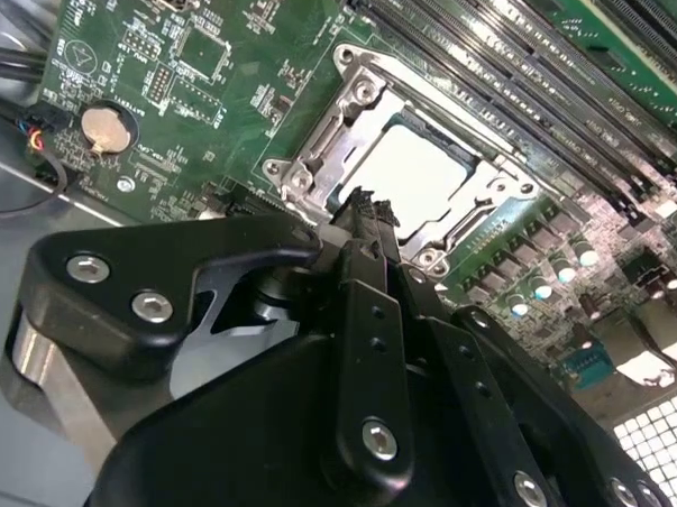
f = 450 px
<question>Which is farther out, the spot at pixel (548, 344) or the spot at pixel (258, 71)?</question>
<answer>the spot at pixel (548, 344)</answer>
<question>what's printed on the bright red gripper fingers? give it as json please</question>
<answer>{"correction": "the gripper fingers are black, not red", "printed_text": null}</answer>
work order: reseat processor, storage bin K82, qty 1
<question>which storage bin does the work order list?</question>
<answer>bin K82</answer>
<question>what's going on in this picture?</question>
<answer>a black robotic gripper is reaching over a green circuit board inside a computer, close to the processor socket.</answer>
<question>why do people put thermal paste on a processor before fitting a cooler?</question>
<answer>it fills tiny air gaps so heat moves into the cooler more easily.</answer>
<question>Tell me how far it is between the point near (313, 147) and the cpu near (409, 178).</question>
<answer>about 41 mm</answer>
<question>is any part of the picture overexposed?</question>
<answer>yes, the shiny metal square in the socket is blown out to almost pure white.</answer>
